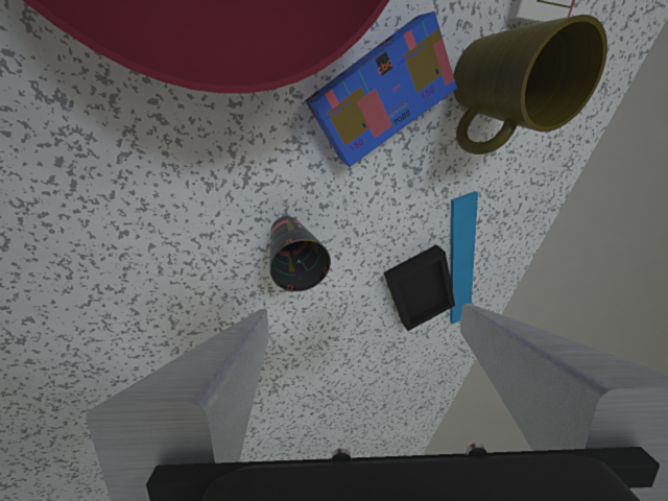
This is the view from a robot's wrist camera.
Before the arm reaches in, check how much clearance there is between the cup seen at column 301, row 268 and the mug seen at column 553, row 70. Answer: about 147mm
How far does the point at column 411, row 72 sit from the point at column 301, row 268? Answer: about 183mm
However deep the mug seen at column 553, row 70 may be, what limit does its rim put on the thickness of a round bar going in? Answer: about 64mm
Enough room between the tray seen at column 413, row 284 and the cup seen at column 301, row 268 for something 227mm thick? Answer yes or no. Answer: no
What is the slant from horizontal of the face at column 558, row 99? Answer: about 87°
